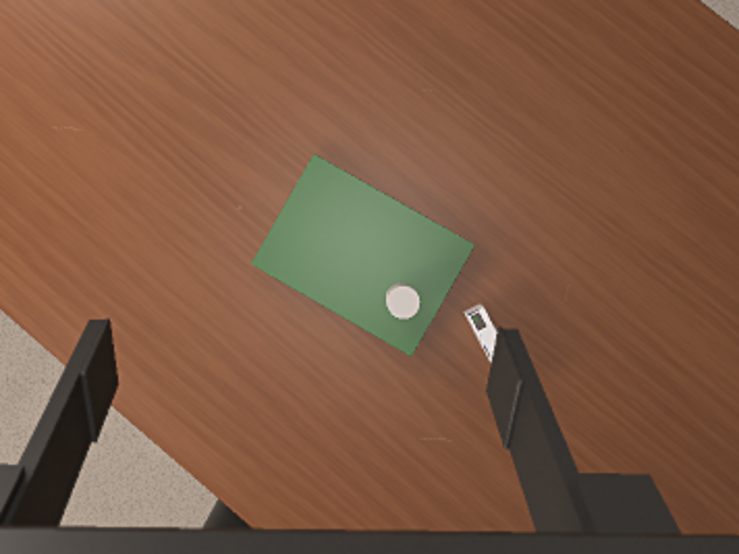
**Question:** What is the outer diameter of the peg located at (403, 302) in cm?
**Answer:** 2.3

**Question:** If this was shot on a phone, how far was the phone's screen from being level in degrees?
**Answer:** 4

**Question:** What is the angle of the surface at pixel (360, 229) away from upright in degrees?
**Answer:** 90

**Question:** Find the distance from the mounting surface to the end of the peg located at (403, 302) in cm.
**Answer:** 2.9

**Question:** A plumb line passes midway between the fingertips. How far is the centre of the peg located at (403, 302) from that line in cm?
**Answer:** 4.7

